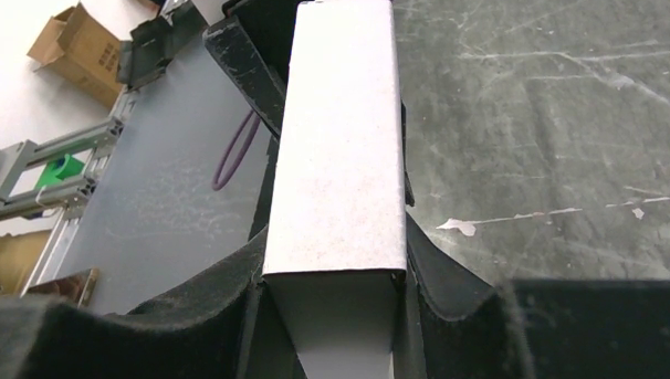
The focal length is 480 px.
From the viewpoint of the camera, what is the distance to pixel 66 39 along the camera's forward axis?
97.40 inches

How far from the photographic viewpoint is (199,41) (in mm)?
872

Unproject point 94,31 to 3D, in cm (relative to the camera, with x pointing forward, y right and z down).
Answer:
(262.6, -130.0, -86.0)

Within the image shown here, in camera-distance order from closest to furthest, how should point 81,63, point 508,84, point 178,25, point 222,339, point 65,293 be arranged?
point 222,339 → point 508,84 → point 65,293 → point 178,25 → point 81,63

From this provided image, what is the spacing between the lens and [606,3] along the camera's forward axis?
0.422 m

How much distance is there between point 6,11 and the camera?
249.3cm

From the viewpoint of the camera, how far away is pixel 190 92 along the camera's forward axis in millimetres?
794

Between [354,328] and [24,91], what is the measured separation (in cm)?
291.0

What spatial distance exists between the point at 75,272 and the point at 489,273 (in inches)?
23.47

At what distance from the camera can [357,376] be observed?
0.144 m

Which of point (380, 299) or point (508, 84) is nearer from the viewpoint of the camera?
point (380, 299)

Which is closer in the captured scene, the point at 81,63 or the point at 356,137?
the point at 356,137

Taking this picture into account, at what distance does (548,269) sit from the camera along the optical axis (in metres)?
0.344

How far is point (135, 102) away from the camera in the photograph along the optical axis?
0.900 metres

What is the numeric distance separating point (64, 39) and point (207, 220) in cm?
236.0

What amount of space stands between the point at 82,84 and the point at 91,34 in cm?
27.1

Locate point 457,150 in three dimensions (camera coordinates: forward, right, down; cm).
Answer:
(44.0, 11.4, -3.6)

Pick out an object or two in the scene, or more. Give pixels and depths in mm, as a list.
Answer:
- carton [337,149]: 99 mm
